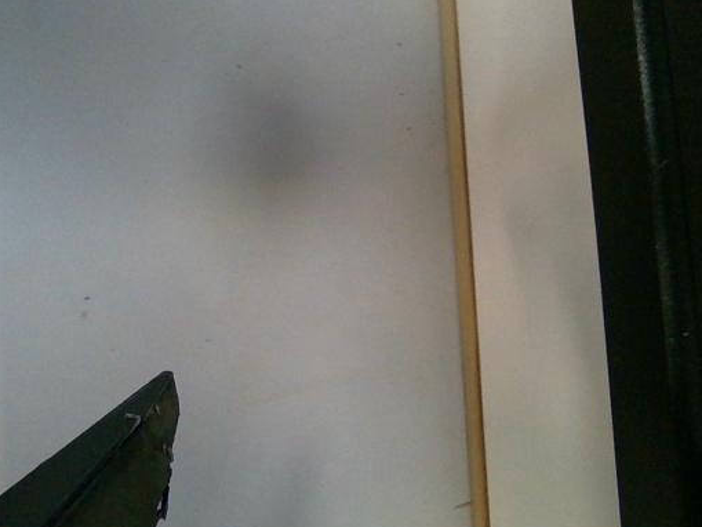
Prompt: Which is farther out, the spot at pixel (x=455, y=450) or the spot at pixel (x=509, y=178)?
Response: spot at pixel (x=455, y=450)

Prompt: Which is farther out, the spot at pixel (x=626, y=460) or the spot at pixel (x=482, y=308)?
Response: spot at pixel (x=482, y=308)

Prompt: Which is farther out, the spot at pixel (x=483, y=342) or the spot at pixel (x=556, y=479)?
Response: spot at pixel (x=483, y=342)

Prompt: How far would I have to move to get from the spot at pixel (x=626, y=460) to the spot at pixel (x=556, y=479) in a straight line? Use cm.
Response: 11.2

